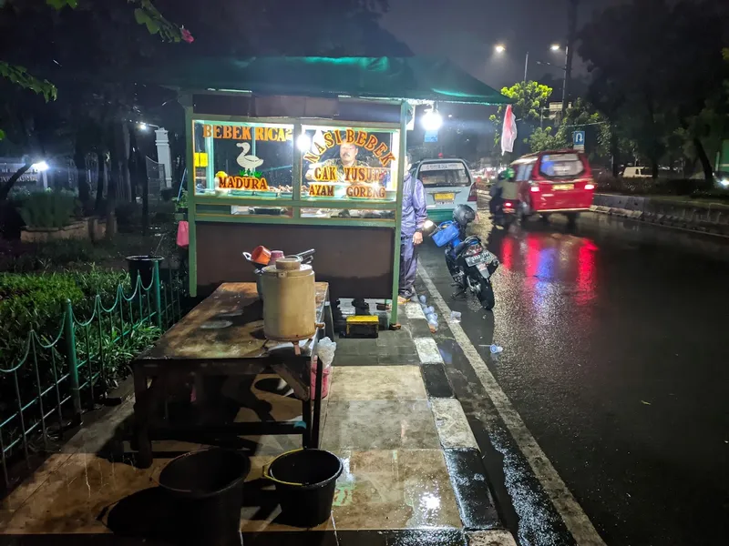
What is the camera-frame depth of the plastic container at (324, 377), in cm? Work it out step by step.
Opposite edges: (312, 356), (312, 399)
True span across the line of sight ≈ 37.2 cm
Span in the image = 399 − 356 = 43 px
Focal length ≈ 550 px
Distance from the camera = focal length × true span / span in the image = 550 × 37.2 / 43 = 475.8 cm
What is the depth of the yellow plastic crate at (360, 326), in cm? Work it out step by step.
Opposite edges: (345, 326), (379, 326)
True span across the line of sight ≈ 39.4 cm
Span in the image = 379 − 345 = 34 px
Distance from the camera = focal length × true span / span in the image = 550 × 39.4 / 34 = 637.4 cm
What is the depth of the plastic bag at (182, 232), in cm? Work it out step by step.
Opposite edges: (182, 220), (182, 248)
True span across the line of sight ≈ 33.2 cm
Span in the image = 248 − 220 = 28 px
Distance from the camera = focal length × true span / span in the image = 550 × 33.2 / 28 = 652.1 cm
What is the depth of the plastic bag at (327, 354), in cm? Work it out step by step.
Opposite edges: (329, 338), (323, 367)
True span across the line of sight ≈ 23.8 cm
Span in the image = √((329 − 323)² + (367 − 338)²) = 30 px
Distance from the camera = focal length × true span / span in the image = 550 × 23.8 / 30 = 436.3 cm
